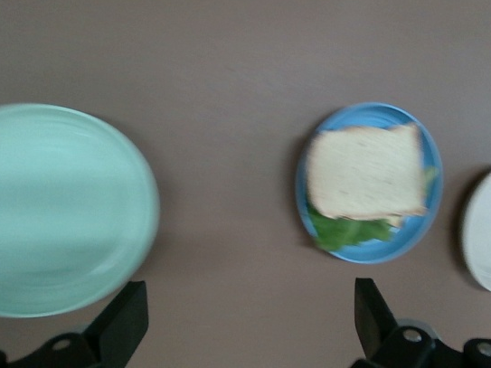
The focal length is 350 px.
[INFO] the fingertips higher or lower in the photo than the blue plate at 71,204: lower
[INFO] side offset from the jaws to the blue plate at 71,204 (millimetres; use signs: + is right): -194
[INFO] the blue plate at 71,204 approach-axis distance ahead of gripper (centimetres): 18
